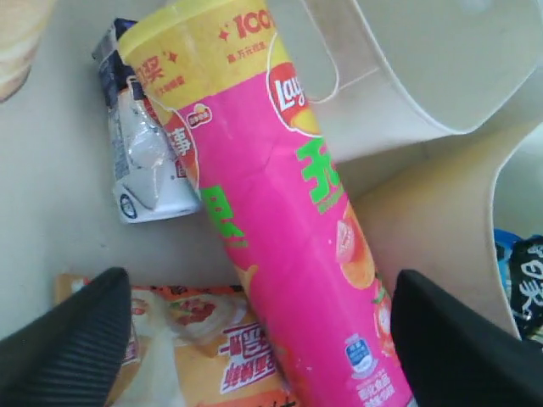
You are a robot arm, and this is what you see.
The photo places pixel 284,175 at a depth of 17.7 centimeters.
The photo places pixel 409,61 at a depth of 40.6 centimeters.
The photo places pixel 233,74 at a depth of 16.6 centimeters.
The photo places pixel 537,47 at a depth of 31.7 centimeters.
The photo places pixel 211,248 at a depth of 26.9 centimeters.
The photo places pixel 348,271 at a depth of 19.2 centimeters.
